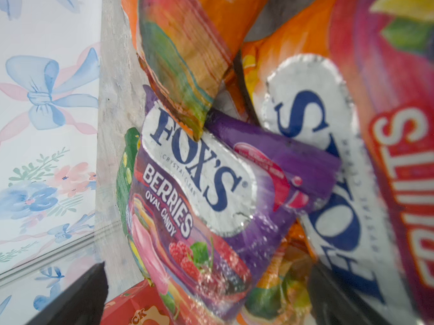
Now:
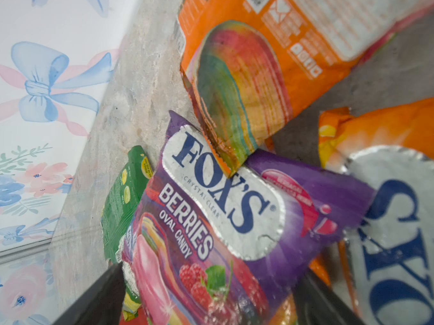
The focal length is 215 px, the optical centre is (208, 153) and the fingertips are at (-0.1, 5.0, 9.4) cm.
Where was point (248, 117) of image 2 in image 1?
[191, 69]
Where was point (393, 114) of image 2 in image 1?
[294, 22]
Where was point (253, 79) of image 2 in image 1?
[182, 28]
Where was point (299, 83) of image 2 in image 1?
[222, 11]
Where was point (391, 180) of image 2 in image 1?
[300, 93]
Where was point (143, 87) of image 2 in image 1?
[122, 71]
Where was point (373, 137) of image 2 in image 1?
[280, 53]
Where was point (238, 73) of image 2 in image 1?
[169, 28]
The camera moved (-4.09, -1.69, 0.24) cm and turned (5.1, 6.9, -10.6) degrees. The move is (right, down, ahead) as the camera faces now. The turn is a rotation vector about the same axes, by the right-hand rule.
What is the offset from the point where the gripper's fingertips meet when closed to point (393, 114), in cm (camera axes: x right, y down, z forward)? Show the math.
In image 1: (294, 22)
Lens distortion: small
With the camera's turn undone = (294, 22) rotated by (-5.1, -6.9, 10.6) degrees = (281, 66)
Parallax in x = 281 − 393 = -112 px
Pixels from centre = 281 − 208 = 73 px
Depth = (focal length × move right − pixels from centre × move ahead) ÷ parallax = (215 × (-4.09) − 73 × 0.24) ÷ (-112) = (-879.35 − 17.52) ÷ (-112) = -896.87 ÷ (-112) = 8.0 cm
Right of the camera = (x − centre x) × depth ÷ focal length = (393 − 208) × 8.0 ÷ 215 = 6.9 cm
Down from the camera = (y − centre y) × depth ÷ focal length = (114 − 153) × 8.0 ÷ 215 = -1.5 cm
Offset = (right, down, depth) − fingertips = (6.9, -1.5, 8.0) − (-0.1, 5.0, 9.4) = (7.0, -6.5, -1.4) cm
Would closing now pinch that exact spot? no
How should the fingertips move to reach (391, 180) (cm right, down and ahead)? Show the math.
In image 1: (300, 93)
Lens distortion: small
With the camera's turn undone = (300, 93) rotated by (-5.1, -6.9, 10.6) degrees = (277, 130)
Parallax in x = 277 − 391 = -114 px
Pixels from centre = 277 − 208 = 69 px
Depth = (focal length × move right − pixels from centre × move ahead) ÷ parallax = (215 × (-4.09) − 69 × 0.24) ÷ (-114) = (-879.35 − 16.56) ÷ (-114) = -895.91 ÷ (-114) = 7.9 cm
Right of the camera = (x − centre x) × depth ÷ focal length = (391 − 208) × 7.9 ÷ 215 = 6.7 cm
Down from the camera = (y − centre y) × depth ÷ focal length = (180 − 153) × 7.9 ÷ 215 = 1.0 cm
Offset = (right, down, depth) − fingertips = (6.7, 1.0, 7.9) − (-0.1, 5.0, 9.4) = (6.8, -4.0, -1.5) cm
Would closing now pinch that exact spot? no
